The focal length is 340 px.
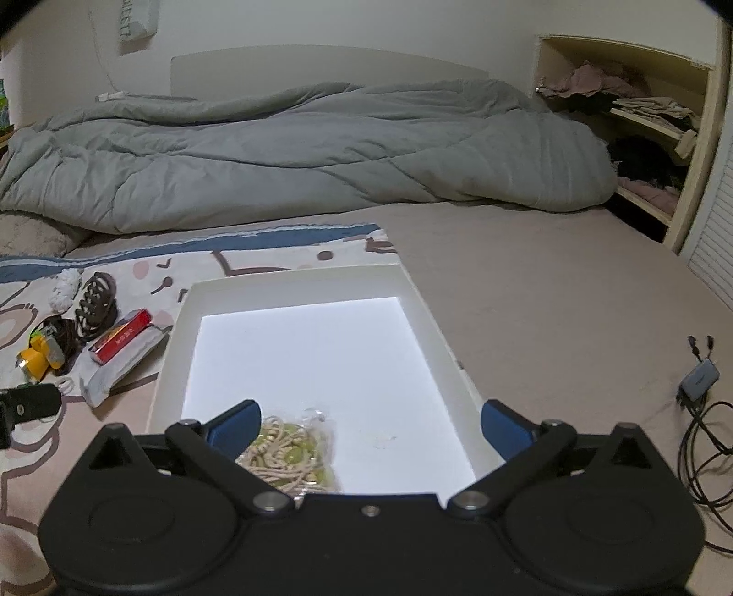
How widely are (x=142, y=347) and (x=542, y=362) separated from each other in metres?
0.48

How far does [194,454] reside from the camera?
0.07 metres

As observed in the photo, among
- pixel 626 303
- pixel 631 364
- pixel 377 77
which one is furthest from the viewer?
pixel 377 77

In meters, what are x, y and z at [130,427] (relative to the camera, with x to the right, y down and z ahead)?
(-0.245, 0.110, 0.266)

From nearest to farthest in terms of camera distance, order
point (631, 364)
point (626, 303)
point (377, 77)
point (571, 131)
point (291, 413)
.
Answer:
point (291, 413)
point (631, 364)
point (626, 303)
point (571, 131)
point (377, 77)

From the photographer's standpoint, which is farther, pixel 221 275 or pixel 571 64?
pixel 571 64

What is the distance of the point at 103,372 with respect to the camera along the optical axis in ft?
0.96

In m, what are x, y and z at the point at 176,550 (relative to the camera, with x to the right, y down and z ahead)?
(-0.031, 0.036, 0.037)

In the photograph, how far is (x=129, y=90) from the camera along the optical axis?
2.478 ft

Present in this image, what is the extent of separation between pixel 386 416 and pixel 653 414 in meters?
0.36

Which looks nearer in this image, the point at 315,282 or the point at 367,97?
the point at 315,282

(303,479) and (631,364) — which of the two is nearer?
(303,479)

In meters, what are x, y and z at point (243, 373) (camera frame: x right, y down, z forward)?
(-0.138, 0.058, 0.339)

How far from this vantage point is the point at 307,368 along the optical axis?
13.91 inches

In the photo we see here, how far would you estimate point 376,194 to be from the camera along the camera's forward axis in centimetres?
71.8

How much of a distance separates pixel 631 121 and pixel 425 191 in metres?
0.84

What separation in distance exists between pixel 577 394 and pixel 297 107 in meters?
0.99

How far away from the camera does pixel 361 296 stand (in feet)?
1.47

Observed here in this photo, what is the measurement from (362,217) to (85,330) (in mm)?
548

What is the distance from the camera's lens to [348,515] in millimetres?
53

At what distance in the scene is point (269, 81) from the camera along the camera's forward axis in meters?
0.90

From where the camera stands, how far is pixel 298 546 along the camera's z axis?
0.04 m

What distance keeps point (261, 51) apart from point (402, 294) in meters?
1.02
